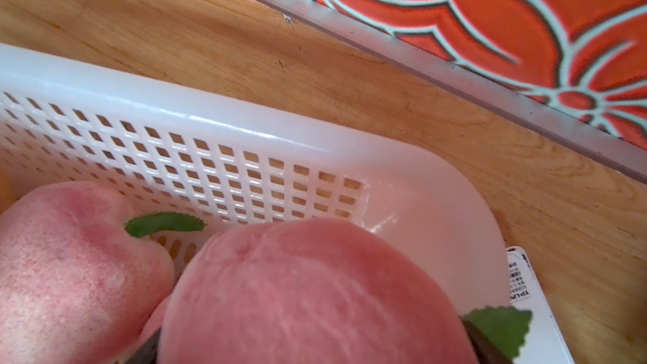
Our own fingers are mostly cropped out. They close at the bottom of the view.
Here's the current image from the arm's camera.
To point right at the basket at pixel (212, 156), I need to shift 44 millimeters left and 21 millimeters up.
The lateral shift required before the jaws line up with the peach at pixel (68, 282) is 97 millimeters left.
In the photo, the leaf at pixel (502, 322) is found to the right of the gripper.
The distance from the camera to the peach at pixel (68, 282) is 132 millimeters.
